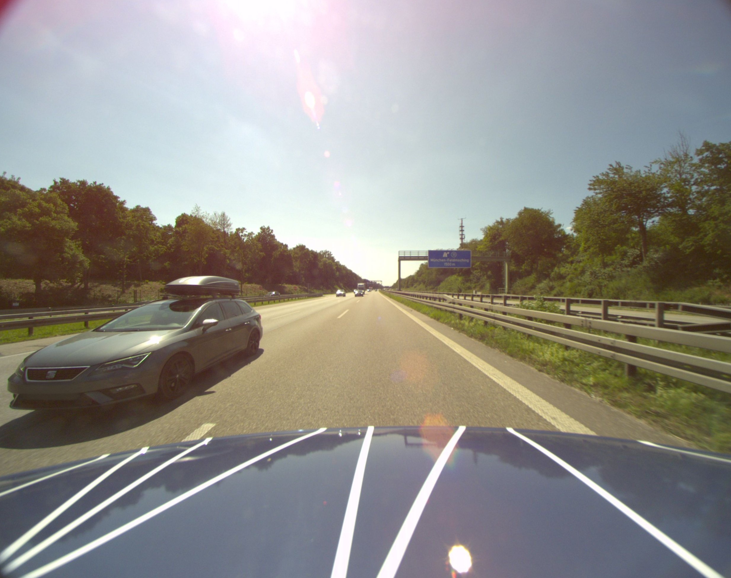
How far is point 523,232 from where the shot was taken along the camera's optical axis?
48468 mm

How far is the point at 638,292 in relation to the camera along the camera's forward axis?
88.2 feet

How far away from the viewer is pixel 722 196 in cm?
2170

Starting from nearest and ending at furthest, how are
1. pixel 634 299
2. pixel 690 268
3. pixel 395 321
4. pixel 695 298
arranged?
1. pixel 395 321
2. pixel 695 298
3. pixel 690 268
4. pixel 634 299

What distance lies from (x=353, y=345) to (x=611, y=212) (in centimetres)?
3623

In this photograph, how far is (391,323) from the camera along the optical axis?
12.4 m

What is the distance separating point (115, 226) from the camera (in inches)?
1678

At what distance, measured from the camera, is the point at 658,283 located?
25654 millimetres

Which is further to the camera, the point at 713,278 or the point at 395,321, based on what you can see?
the point at 713,278

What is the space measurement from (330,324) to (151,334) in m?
8.44

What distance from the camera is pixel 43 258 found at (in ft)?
96.3

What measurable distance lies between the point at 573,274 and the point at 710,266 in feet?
50.4

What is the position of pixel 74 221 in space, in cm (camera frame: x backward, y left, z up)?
(-3761, 3929, 909)

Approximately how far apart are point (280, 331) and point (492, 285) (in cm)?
5677

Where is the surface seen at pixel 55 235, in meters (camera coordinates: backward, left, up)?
(-29.30, 32.66, 5.59)

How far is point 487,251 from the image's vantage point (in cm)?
5951

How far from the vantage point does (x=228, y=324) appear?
227 inches

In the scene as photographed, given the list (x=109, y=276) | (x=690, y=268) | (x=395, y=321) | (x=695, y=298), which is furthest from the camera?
(x=109, y=276)

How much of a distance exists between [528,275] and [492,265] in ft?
31.3

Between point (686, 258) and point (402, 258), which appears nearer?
point (686, 258)

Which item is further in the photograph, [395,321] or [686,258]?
[686,258]

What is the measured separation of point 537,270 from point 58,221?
66566 mm

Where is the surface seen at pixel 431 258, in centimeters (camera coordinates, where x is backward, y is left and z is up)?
(-4990, -1230, 559)
